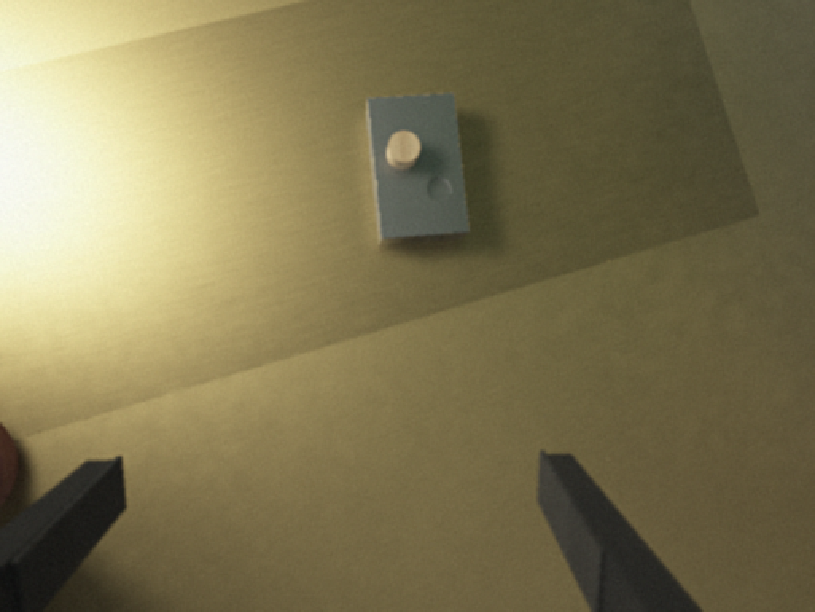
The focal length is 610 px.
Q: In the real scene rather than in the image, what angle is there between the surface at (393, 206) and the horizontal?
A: about 0 deg
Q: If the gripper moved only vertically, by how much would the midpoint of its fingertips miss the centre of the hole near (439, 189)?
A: about 6.3 inches
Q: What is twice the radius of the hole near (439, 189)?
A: about 0.7 inches
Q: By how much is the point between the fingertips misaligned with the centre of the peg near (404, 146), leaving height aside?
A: about 6.8 inches
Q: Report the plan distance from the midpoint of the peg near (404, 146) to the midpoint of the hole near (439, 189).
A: about 1.5 inches
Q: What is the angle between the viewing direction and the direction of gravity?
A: about 7 deg
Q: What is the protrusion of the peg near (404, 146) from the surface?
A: about 0.7 inches
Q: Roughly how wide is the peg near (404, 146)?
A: about 0.9 inches
